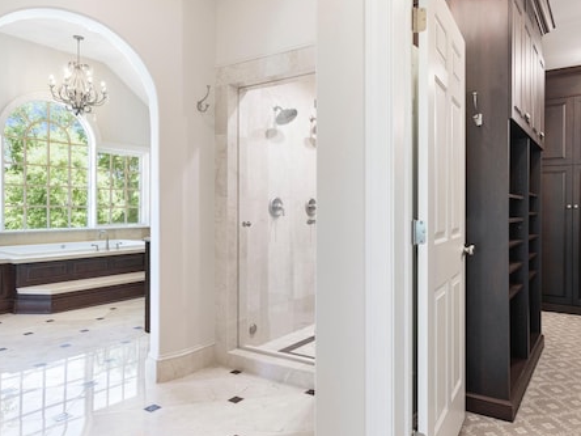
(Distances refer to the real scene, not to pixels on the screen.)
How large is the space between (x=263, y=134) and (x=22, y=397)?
8.22ft

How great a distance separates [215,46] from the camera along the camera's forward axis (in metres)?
3.41

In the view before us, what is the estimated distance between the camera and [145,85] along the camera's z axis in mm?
3140

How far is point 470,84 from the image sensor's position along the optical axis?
7.87 feet

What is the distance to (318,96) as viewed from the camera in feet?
5.62

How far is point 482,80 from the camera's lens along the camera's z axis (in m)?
2.36

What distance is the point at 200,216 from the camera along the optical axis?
11.0ft

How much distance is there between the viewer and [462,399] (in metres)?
2.21

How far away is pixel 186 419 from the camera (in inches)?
98.8

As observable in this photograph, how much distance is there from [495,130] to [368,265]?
1.37 m

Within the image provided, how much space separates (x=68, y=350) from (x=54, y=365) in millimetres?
387

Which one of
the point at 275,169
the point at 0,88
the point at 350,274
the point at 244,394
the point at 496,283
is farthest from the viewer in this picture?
the point at 0,88

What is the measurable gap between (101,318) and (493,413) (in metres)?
4.17

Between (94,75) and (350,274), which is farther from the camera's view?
(94,75)

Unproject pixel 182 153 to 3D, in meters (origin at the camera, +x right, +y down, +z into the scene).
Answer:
(-0.78, -0.48, 3.20)

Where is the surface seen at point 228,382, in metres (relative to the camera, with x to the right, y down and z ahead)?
(-0.42, 1.15, 3.03)

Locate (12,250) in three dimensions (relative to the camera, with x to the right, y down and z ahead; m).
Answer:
(-3.50, 0.41, 5.81)

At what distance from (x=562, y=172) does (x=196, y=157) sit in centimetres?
413

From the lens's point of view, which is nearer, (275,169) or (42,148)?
(275,169)

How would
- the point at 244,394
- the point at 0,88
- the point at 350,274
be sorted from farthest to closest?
the point at 0,88, the point at 244,394, the point at 350,274

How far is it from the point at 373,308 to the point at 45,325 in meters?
4.32

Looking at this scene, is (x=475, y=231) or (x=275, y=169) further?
(x=275, y=169)

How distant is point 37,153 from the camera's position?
6.39 m
